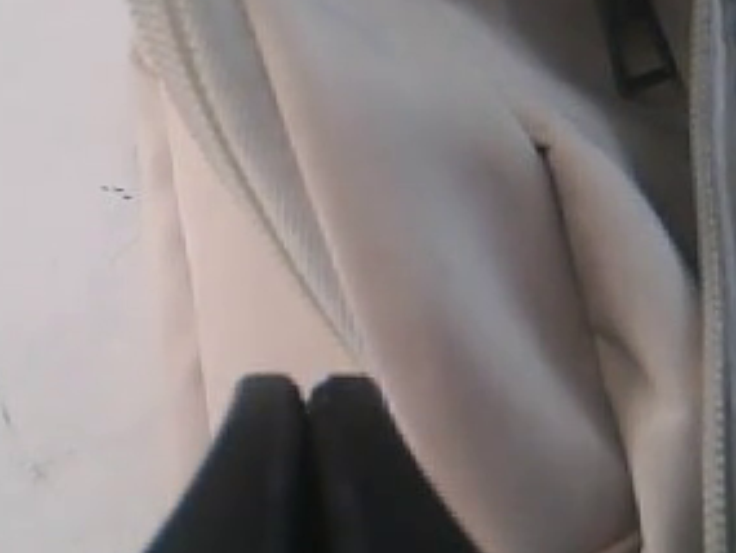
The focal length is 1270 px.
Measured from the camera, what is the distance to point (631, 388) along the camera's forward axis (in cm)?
15.4

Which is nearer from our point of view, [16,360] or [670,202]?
[670,202]

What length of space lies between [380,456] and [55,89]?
9.96 inches

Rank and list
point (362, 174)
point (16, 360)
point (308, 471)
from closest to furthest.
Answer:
1. point (308, 471)
2. point (362, 174)
3. point (16, 360)

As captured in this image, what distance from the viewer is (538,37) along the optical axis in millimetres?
188

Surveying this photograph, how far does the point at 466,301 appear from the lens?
14.5 cm

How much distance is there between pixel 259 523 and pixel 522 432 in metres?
0.064

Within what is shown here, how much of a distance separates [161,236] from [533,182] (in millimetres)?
153

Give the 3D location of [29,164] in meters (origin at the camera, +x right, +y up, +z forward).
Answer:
(-0.084, 0.028, 0.311)

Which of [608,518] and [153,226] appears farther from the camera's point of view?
[153,226]

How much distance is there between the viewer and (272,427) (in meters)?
0.104

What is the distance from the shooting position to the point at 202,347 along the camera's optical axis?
272 millimetres

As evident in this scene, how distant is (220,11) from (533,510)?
6.6 cm

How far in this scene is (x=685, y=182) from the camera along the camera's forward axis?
0.565ft

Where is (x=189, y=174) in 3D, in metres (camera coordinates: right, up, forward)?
(-0.043, 0.024, 0.304)

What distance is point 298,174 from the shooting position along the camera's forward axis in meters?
0.142

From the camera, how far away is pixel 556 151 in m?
0.158

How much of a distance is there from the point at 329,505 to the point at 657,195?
0.088 m

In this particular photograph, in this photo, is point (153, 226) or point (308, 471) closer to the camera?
point (308, 471)

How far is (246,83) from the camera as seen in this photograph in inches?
5.48

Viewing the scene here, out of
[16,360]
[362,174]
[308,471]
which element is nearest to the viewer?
[308,471]

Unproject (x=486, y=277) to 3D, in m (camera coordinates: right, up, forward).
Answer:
(0.014, 0.000, 0.148)
